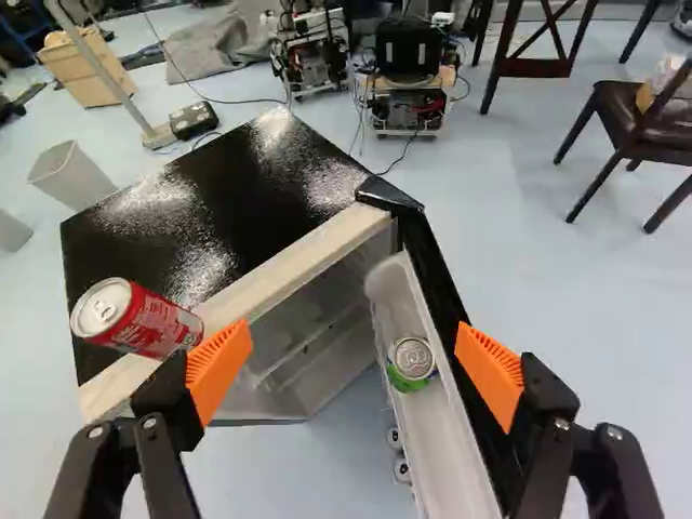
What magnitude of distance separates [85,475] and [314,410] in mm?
955

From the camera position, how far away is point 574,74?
190.6 centimetres

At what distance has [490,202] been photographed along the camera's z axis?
1.373m

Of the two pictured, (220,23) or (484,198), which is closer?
(484,198)

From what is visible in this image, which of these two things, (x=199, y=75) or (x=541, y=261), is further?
(x=199, y=75)

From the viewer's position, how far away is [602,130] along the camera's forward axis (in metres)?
1.548

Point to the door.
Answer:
(443,453)

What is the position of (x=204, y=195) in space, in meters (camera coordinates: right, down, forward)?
(-0.256, -0.125, 0.436)

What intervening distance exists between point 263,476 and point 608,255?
1.662 metres

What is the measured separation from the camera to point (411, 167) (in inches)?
62.57

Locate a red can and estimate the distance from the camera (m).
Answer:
(157, 323), 0.263 m

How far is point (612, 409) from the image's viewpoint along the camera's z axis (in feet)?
2.805

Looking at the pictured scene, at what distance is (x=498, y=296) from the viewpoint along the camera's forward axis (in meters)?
1.107

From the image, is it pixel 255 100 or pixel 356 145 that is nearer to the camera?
pixel 356 145

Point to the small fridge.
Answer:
(173, 216)

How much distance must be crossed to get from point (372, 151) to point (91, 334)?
173.4cm

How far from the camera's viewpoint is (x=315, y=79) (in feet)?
6.733

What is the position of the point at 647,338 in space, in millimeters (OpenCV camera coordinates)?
(1102, 266, 948)

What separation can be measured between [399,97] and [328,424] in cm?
173.5

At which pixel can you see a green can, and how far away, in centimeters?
(412, 363), 31.1 centimeters

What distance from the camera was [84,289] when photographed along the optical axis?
371 mm
